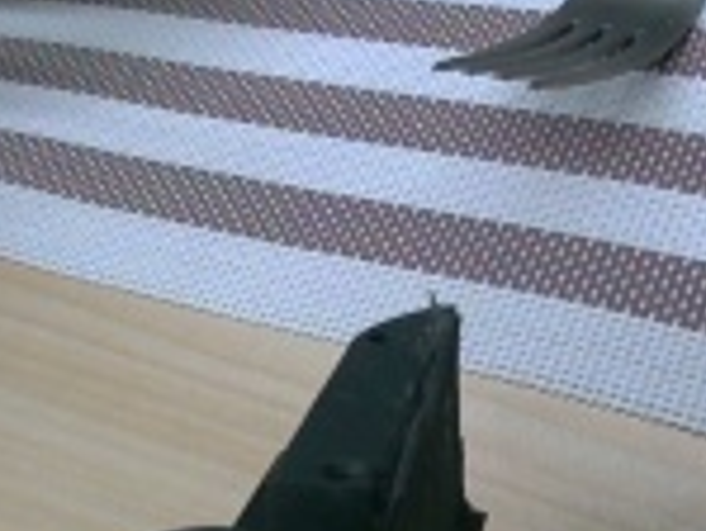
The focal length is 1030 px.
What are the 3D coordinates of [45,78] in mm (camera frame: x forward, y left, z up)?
(227, 59, 37)

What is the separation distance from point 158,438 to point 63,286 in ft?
0.130

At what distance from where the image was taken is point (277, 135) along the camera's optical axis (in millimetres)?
193

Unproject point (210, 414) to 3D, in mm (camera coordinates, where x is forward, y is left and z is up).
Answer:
(165, 21, -23)

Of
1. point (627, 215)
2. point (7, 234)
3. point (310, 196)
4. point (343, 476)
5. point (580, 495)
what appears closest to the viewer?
point (343, 476)

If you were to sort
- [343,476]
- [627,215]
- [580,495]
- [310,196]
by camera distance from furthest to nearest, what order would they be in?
[310,196] > [627,215] > [580,495] > [343,476]

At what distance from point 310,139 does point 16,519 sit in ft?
0.252

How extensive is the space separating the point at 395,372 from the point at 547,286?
6.9cm

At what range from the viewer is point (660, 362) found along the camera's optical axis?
5.44 inches

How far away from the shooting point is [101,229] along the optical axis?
19.6 centimetres

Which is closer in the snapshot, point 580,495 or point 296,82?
point 580,495

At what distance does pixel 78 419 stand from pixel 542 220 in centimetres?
8.0

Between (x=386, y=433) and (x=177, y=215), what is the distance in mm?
119

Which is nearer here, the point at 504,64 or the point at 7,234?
the point at 504,64

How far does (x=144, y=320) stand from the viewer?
0.180 m

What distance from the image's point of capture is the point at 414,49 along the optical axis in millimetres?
191

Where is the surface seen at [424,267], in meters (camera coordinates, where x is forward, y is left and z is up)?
(0.163, -0.012, 0.000)

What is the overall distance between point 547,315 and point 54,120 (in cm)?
11.4

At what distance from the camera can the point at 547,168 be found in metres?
0.165

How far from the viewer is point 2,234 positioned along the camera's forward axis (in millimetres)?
205

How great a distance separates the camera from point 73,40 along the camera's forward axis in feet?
0.756

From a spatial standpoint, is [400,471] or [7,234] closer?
[400,471]

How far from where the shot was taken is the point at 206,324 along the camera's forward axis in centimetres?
17.5
